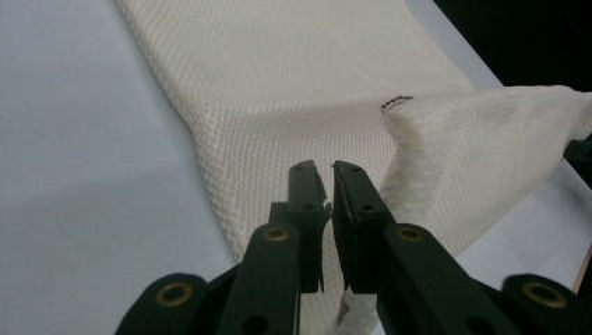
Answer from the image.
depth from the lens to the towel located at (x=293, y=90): 22.8 cm
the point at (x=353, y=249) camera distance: 7.8 cm
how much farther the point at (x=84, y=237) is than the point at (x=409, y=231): 5.2 cm
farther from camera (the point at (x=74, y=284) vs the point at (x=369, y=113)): The point at (x=369, y=113)
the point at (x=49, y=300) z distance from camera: 11.0 cm
